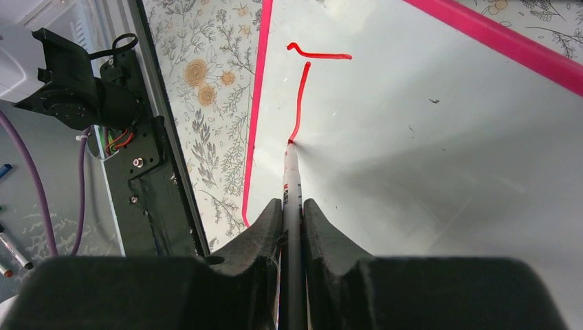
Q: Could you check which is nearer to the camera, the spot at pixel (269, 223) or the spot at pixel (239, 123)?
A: the spot at pixel (269, 223)
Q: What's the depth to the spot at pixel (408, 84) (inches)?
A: around 4.9 in
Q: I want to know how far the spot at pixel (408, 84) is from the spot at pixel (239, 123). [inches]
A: around 11.4 in
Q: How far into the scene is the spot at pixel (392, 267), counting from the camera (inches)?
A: around 1.3 in
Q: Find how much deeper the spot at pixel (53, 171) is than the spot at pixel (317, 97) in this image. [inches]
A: around 13.4 in
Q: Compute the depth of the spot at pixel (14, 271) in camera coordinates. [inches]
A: around 20.1 in
